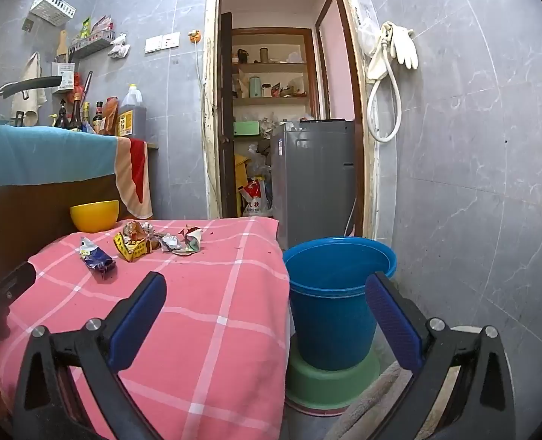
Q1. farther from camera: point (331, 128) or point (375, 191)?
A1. point (331, 128)

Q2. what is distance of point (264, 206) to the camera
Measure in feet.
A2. 6.2 feet

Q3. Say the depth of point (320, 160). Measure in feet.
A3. 4.3 feet

